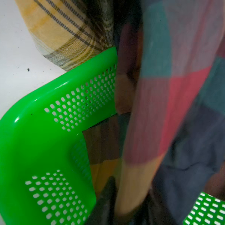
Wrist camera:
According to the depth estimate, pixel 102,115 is 24 cm from the camera.
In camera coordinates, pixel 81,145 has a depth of 23 cm.
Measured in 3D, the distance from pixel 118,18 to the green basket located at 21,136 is 16 cm.
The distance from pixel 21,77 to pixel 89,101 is 16 cm.
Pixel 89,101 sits 20 cm from the camera.
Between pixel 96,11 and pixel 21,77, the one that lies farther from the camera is pixel 21,77.
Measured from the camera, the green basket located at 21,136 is 15 cm away.
